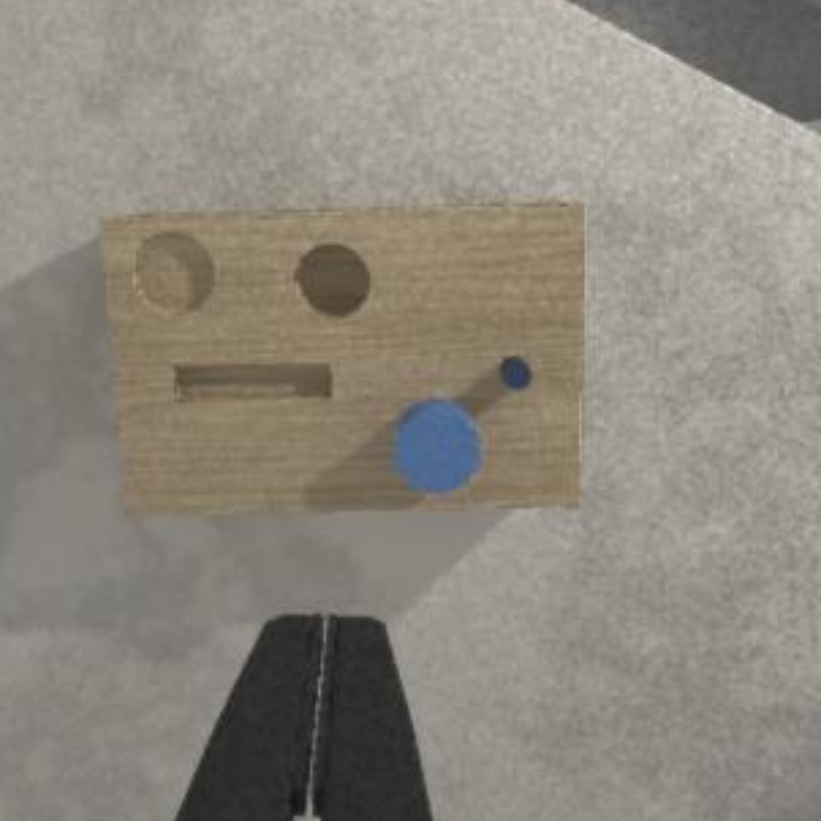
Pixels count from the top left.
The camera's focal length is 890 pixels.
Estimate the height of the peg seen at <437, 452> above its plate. 1.8 cm
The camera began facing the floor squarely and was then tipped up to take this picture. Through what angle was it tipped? 14°
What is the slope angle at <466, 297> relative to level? 0°
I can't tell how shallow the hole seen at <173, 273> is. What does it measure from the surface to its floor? 0.5 cm
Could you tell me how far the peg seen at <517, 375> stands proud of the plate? 1.0 cm
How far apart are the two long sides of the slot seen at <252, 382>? 1.4 cm
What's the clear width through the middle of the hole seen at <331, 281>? 2.7 cm
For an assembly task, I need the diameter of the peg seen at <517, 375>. 1.0 cm
